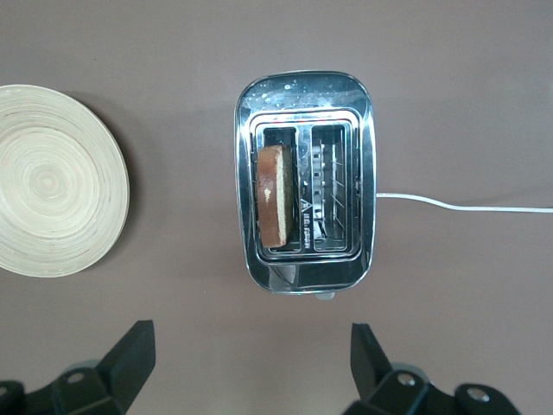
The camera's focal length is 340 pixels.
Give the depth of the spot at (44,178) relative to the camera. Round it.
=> 55 centimeters
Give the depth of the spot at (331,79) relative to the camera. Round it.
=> 35 centimeters
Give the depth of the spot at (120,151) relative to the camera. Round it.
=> 52 centimeters
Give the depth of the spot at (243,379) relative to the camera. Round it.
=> 62 centimeters
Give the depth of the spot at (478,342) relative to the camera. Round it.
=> 60 centimeters
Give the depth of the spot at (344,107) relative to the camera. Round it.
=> 35 centimeters
